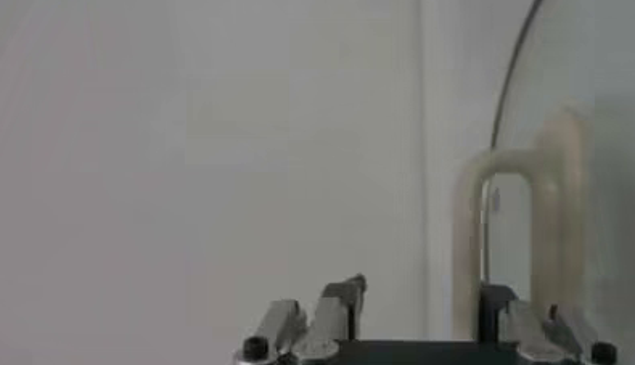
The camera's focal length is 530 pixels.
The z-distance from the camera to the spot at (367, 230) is 543mm.
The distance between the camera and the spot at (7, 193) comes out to 542mm.
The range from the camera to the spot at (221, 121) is 540mm.
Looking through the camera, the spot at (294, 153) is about 541mm away.
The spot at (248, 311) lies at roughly 545mm from the camera.
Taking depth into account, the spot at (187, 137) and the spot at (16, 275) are 203mm apart.
